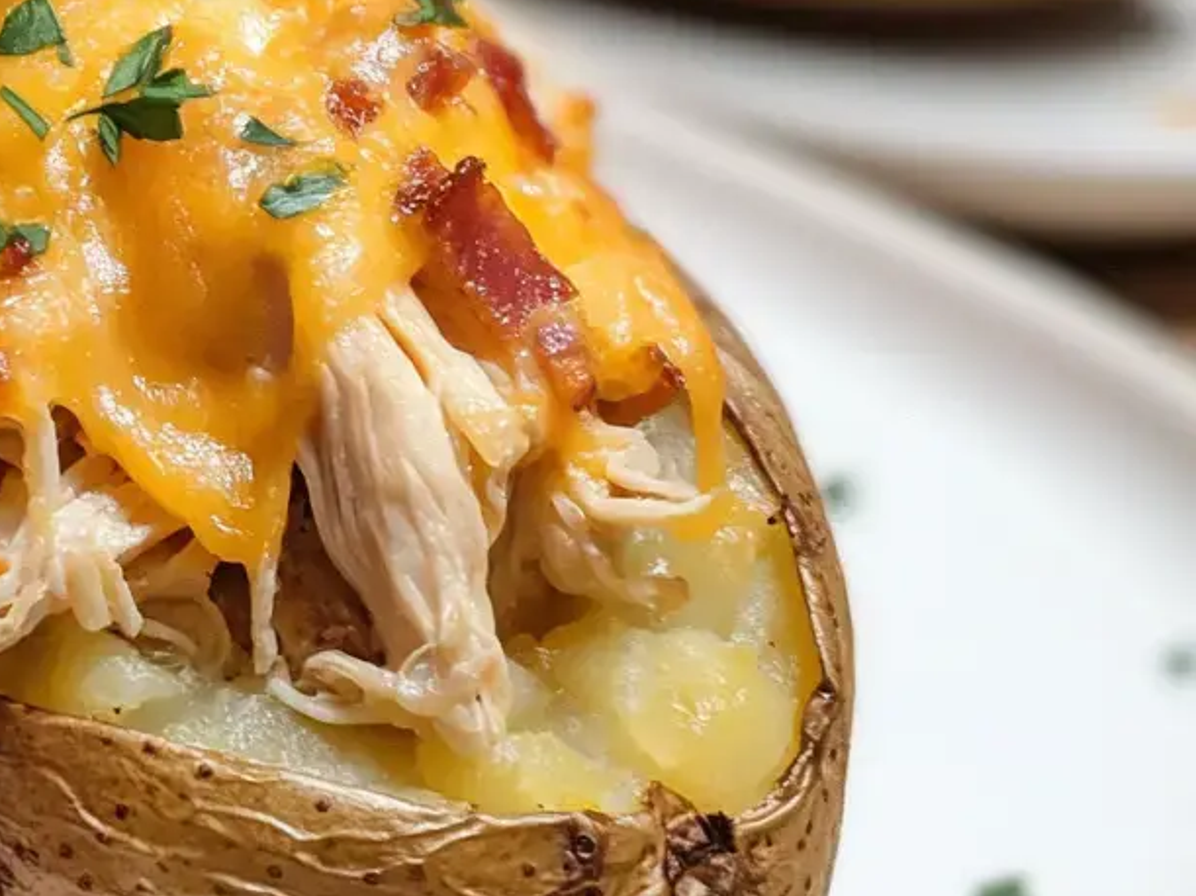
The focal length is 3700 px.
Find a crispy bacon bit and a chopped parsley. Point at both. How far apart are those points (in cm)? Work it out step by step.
Crispy bacon bit: at (500, 267), depth ~ 25.1 cm
Chopped parsley: at (141, 96), depth ~ 25.5 cm
Gap in the image plane ~ 2.7 cm
Depth gap = 25.5 - 25.1 = 0.4 cm
Total distance = sqrt(gap in the image plane**2 + depth gap**2) = sqrt(2.7**2 + 0.4**2) = 2.7 cm
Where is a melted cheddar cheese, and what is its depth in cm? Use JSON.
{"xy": [128, 237], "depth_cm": 25.2}
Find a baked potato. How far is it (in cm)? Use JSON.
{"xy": [116, 443], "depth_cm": 24.3}
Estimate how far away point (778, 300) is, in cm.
34.6
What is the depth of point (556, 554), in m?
0.250
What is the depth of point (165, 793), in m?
0.238
